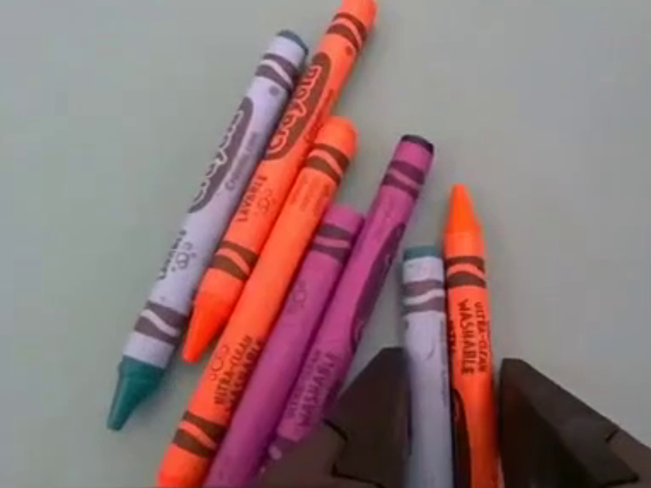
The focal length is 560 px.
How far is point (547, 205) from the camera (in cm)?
12.0
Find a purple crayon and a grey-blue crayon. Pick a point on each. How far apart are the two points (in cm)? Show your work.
Purple crayon: pixel (329, 357), depth ≈ 10.9 cm
Grey-blue crayon: pixel (154, 338), depth ≈ 10.9 cm
Gap across the image ≈ 3.4 cm
Depth gap = 10.9 - 10.9 = 0.0 cm
Straight-line distance = √(gap across the image² + depth gap²) = √(3.4² + 0.0²) = 3.4 cm
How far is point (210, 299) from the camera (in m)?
0.111
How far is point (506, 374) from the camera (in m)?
0.097
